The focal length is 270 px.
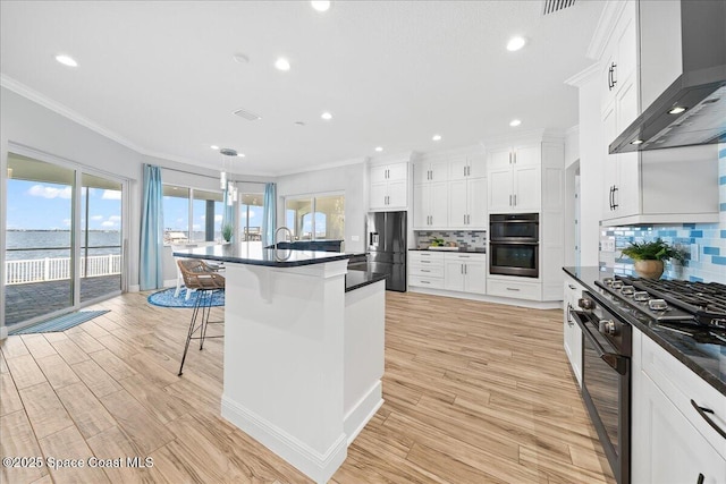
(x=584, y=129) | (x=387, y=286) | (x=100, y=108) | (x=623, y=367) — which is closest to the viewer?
(x=623, y=367)

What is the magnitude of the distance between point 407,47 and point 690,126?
75.2 inches

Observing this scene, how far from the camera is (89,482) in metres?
1.25

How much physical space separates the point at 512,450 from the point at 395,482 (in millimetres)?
690

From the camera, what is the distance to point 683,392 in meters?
0.76

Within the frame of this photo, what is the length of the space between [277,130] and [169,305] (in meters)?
3.26

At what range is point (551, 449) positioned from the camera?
1.46 m

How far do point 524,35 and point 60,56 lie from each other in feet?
13.5

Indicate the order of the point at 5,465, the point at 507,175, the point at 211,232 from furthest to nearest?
the point at 211,232 > the point at 507,175 > the point at 5,465

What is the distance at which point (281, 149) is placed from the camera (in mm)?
5168

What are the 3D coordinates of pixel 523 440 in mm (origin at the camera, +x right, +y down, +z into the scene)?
(917, 1134, 1516)

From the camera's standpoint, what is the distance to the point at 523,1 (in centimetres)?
185

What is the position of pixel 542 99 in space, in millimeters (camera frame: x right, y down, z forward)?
(2154, -1712, 3180)

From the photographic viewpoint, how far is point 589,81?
8.57 ft

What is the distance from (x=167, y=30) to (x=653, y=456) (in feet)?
12.2

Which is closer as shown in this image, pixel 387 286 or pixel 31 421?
pixel 31 421

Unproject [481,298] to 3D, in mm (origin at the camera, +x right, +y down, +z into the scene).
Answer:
(2123, 1016, 4754)

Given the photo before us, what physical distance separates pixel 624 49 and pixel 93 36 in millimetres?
4022

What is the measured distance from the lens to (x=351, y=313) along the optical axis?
1.49 meters

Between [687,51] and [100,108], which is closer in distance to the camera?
[687,51]

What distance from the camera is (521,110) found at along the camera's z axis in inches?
137

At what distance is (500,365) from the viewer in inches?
94.1

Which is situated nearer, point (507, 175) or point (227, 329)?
point (227, 329)
